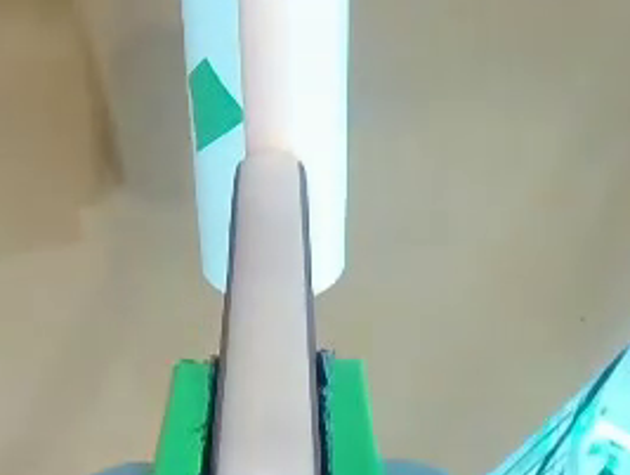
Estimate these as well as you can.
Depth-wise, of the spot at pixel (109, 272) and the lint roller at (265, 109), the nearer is the lint roller at (265, 109).
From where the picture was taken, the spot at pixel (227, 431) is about 0.12m away.
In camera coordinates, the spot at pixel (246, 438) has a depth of 0.12m.
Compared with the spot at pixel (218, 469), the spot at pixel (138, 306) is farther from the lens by 0.20m.
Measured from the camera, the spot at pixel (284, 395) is 0.13m away.
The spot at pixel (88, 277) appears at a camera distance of 0.29m.
